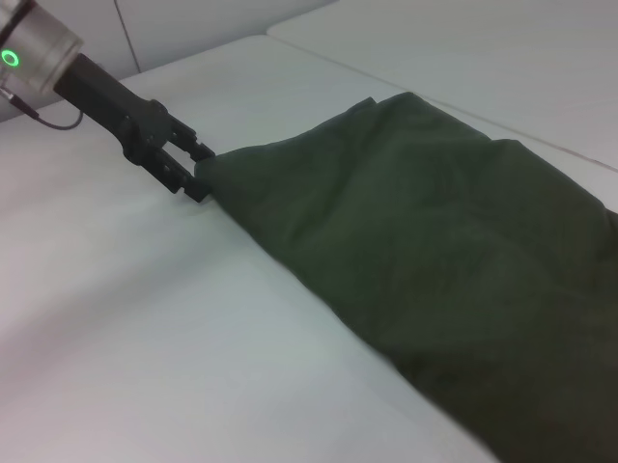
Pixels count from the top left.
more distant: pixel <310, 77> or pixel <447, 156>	pixel <310, 77>
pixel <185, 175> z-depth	53.6 cm
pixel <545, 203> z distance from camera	43.9 cm
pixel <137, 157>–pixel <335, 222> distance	17.7 cm
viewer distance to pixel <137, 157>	50.0 cm
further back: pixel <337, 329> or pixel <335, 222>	pixel <335, 222>
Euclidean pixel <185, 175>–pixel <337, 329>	23.0 cm
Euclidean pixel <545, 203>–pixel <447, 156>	10.3 cm
